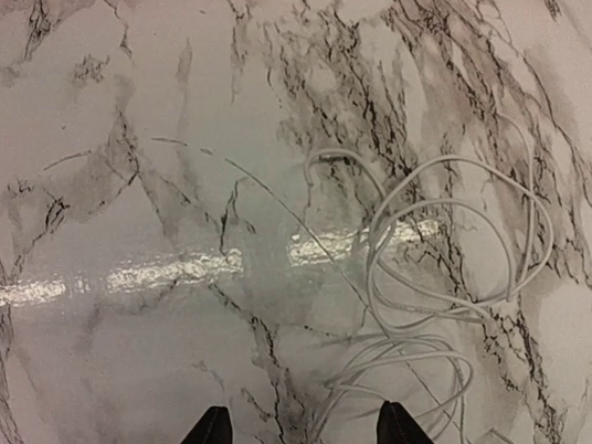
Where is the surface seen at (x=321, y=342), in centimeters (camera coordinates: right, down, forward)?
(0.9, 4.3, 13.2)

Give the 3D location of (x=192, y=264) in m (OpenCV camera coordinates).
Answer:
(-0.037, 0.015, 0.131)

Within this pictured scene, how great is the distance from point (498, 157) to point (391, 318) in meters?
0.082

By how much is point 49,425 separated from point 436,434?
161 mm

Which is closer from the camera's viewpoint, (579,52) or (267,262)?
(267,262)

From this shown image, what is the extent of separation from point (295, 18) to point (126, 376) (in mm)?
156

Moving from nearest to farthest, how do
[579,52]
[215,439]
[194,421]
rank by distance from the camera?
[215,439] → [194,421] → [579,52]

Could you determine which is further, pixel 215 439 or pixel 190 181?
pixel 190 181

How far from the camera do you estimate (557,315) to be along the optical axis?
0.141 metres

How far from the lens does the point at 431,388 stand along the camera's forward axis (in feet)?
0.438

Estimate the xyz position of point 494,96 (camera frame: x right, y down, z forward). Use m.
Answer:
(0.088, -0.056, 0.148)

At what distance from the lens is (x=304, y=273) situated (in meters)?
0.134

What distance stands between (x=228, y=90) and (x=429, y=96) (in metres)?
0.081

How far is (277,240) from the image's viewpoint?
0.440 ft

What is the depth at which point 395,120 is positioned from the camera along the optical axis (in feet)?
0.466

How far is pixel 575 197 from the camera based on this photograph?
0.147 meters

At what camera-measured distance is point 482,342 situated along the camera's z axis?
0.449ft

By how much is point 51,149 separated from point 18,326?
0.239ft

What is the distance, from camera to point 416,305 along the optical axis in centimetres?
13.6

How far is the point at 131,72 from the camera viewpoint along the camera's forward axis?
13.6cm

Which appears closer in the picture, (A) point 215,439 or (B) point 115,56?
(A) point 215,439

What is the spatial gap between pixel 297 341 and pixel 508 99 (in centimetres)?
13.8

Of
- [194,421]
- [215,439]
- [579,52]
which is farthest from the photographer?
[579,52]
